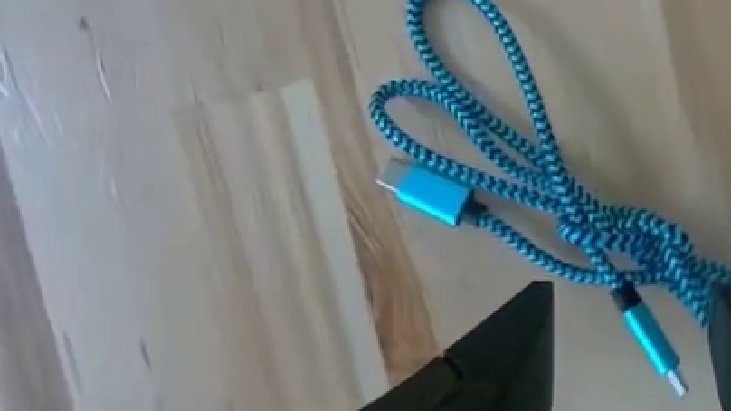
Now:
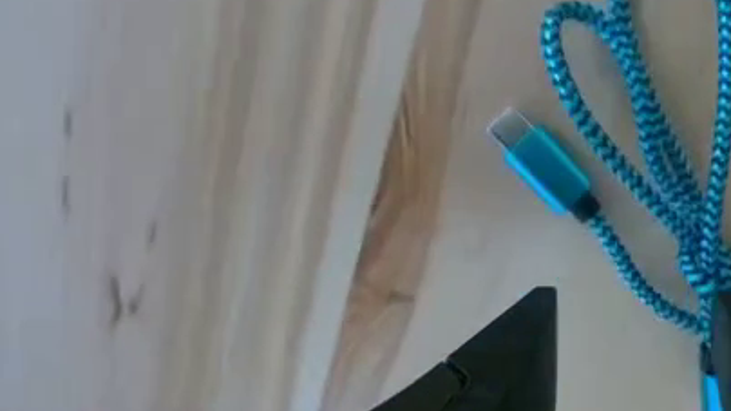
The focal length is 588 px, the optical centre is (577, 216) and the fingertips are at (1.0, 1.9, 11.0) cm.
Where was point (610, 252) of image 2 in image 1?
[508, 241]
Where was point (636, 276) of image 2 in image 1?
[539, 254]
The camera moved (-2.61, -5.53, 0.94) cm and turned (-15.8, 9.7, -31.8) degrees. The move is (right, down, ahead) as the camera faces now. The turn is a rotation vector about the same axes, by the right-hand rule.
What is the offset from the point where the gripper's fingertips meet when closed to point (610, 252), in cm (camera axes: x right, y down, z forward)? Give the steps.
In image 1: (508, 241)
Lens distortion: small
Corrected for the turn = (508, 241) rotated by (15.8, -9.7, 31.8) degrees = (447, 10)
Parallax in y = 10 − 252 = -242 px
Pixels from centre = 10 − 216 = -206 px
Depth = (focal length × move down − pixels from centre × move ahead) ÷ parallax = (588 × (-5.53) − (-206) × 0.94) ÷ (-242) = (-3251.64 − (-193.64)) ÷ (-242) = -3058 ÷ (-242) = 12.6 cm
Right of the camera = (x − centre x) × depth ÷ focal length = (610 − 577) × 12.6 ÷ 588 = 0.7 cm
Down from the camera = (y − centre y) × depth ÷ focal length = (252 − 216) × 12.6 ÷ 588 = 0.8 cm
From the fingertips = (right, down, depth) − fingertips = (0.7, 0.8, 12.6) − (1.0, 1.9, 11.0) = (-0.3, -1.1, 1.6) cm
If I closed now, would that point be between the fingertips? no
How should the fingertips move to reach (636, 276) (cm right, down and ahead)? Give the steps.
In image 1: (539, 254)
Lens distortion: small
Corrected for the turn = (539, 254) rotated by (15.8, -9.7, 31.8) degrees = (470, 41)
Parallax in y = 41 − 276 = -235 px
Pixels from centre = 41 − 216 = -175 px
Depth = (focal length × move down − pixels from centre × move ahead) ÷ parallax = (588 × (-5.53) − (-175) × 0.94) ÷ (-235) = (-3251.64 − (-164.5)) ÷ (-235) = -3087.14 ÷ (-235) = 13.1 cm
Right of the camera = (x − centre x) × depth ÷ focal length = (636 − 577) × 13.1 ÷ 588 = 1.3 cm
Down from the camera = (y − centre y) × depth ÷ focal length = (276 − 216) × 13.1 ÷ 588 = 1.3 cm
From the fingertips = (right, down, depth) − fingertips = (1.3, 1.3, 13.1) − (1.0, 1.9, 11.0) = (0.3, -0.6, 2.1) cm
If I closed now, would that point be between the fingertips? no
